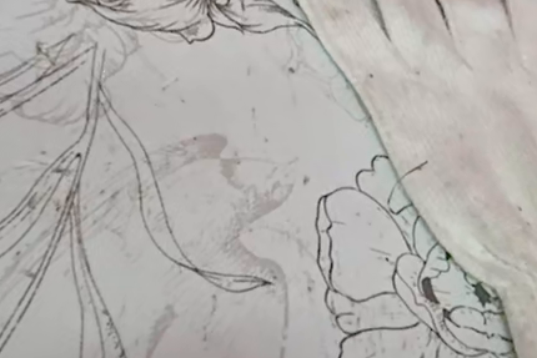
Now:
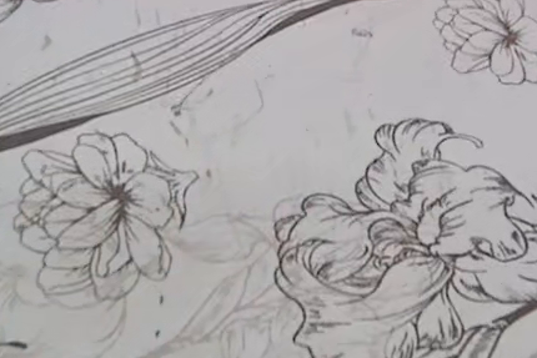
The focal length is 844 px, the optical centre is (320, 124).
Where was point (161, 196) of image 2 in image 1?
out of view
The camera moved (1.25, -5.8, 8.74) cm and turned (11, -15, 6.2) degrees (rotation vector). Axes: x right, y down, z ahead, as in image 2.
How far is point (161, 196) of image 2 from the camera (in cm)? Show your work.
Same point in image 1: out of view, so can't triangulate
Depth ≈ 26.7 cm
